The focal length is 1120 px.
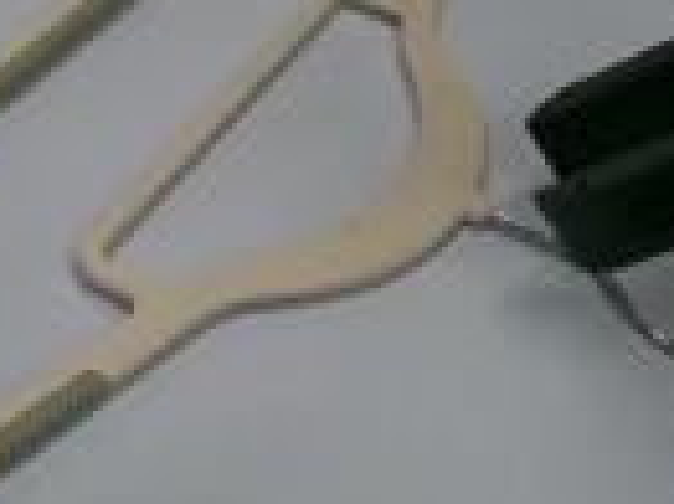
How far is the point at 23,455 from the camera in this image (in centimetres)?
20.4

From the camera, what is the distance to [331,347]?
244 millimetres

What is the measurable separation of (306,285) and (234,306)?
0.018 metres

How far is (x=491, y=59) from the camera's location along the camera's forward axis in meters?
0.344

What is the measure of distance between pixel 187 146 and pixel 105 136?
0.021m

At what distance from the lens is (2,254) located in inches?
9.54

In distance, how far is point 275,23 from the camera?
1.100 ft

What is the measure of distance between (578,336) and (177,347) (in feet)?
0.300

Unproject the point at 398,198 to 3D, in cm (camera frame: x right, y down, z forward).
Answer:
(1.3, -1.3, 28.3)

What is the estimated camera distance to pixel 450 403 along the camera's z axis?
0.785 ft

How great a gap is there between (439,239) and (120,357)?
87 millimetres

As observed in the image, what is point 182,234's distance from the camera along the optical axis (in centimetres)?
26.1

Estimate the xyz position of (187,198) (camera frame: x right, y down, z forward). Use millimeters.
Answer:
(-37, -13, 270)

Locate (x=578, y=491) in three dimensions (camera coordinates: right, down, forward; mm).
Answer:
(46, 47, 230)

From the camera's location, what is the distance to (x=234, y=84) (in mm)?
303

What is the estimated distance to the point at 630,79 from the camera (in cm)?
27.7
